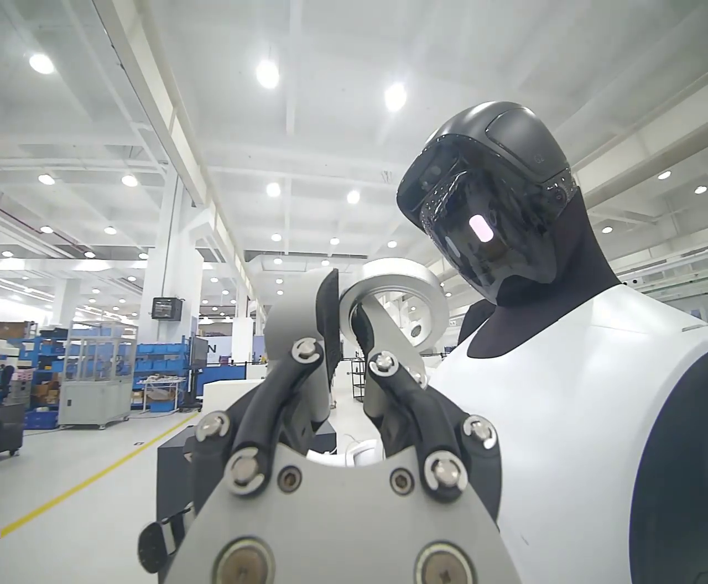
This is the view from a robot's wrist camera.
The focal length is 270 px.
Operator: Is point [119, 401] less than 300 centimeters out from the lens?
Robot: No.
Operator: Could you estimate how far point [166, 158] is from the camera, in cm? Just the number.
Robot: 478.9
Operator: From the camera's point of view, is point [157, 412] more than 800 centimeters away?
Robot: No.
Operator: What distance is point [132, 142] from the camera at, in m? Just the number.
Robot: 4.330
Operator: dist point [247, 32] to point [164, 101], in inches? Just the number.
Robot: 61.3
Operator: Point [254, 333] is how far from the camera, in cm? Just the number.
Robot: 825.1
